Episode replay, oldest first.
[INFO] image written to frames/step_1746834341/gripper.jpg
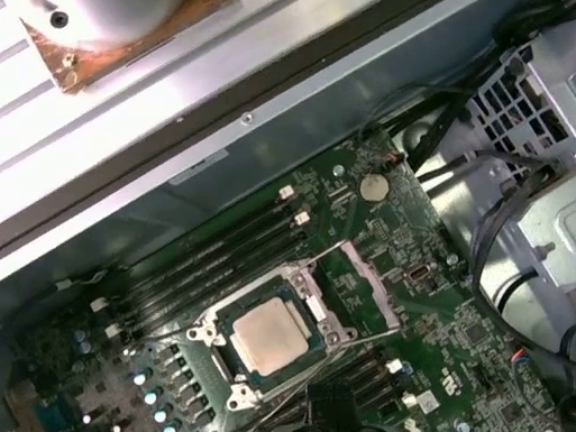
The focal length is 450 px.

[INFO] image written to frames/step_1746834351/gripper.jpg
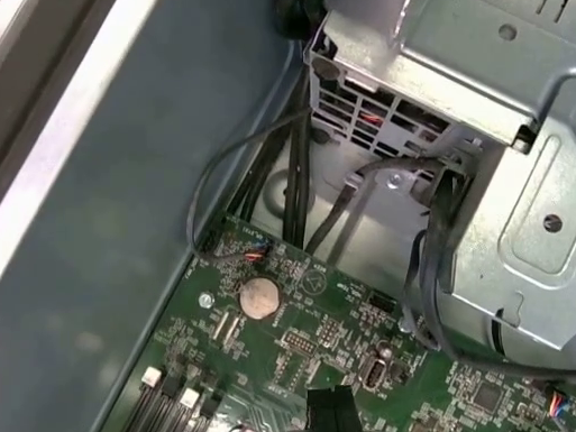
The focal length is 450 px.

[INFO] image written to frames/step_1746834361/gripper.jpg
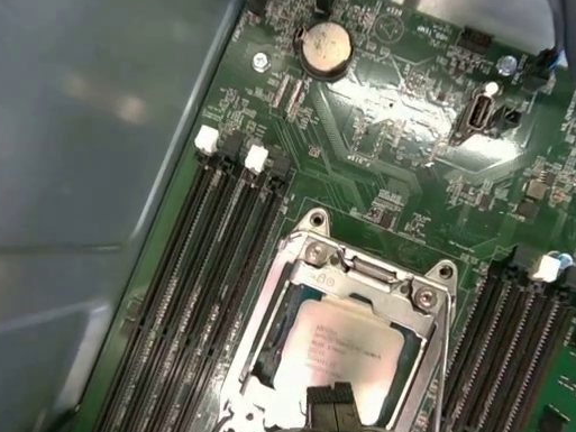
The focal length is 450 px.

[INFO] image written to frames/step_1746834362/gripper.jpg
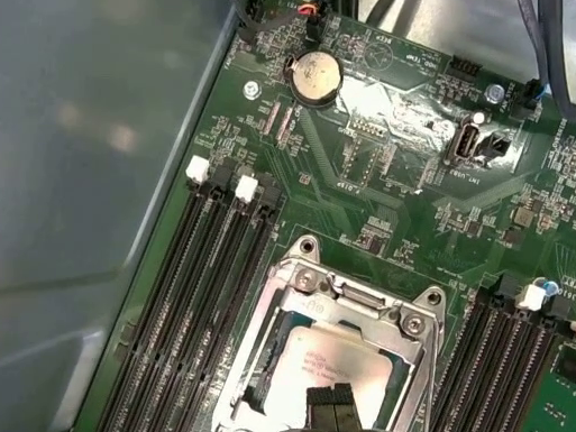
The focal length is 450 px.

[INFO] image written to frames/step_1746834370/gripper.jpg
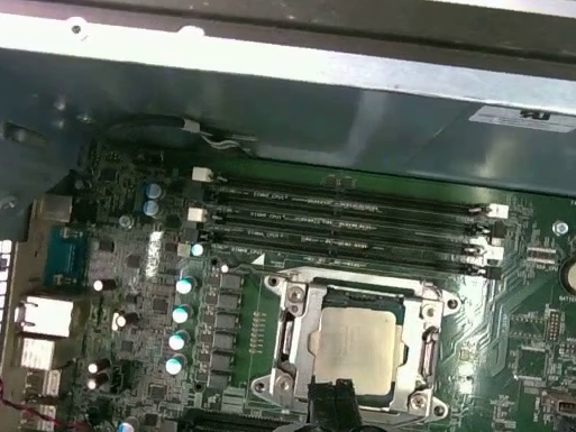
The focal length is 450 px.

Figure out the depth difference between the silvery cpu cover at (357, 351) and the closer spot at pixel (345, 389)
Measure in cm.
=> About 8 cm.
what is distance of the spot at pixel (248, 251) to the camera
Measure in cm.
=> About 24 cm.
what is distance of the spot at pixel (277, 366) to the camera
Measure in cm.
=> About 23 cm.
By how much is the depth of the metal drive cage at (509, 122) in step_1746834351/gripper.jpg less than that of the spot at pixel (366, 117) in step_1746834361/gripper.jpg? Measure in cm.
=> 4 cm.
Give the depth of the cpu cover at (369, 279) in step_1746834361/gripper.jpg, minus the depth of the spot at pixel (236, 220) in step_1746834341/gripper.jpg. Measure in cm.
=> -14 cm.
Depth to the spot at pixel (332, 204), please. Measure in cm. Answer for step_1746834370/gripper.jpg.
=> About 23 cm.
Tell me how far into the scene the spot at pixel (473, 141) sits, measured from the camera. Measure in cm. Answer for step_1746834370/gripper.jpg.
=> About 15 cm.
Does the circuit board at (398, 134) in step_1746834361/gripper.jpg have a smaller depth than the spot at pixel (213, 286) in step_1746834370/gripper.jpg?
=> Yes.
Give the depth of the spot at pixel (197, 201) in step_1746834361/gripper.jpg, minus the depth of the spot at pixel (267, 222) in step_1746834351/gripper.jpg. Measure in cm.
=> -6 cm.
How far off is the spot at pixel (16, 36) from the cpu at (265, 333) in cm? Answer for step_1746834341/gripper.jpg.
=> About 31 cm.
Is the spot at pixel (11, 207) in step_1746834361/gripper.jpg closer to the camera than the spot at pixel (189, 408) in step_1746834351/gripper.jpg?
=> Yes.
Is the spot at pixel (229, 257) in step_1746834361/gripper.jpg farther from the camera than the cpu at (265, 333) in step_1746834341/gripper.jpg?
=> No.
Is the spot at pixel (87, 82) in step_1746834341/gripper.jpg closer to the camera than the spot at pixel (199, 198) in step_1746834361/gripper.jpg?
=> No.
